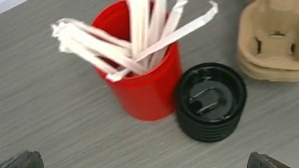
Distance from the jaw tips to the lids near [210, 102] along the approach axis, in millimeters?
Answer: 227 mm from the fingertips.
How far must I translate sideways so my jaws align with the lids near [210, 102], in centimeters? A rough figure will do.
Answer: 8 cm to the right, approximately.
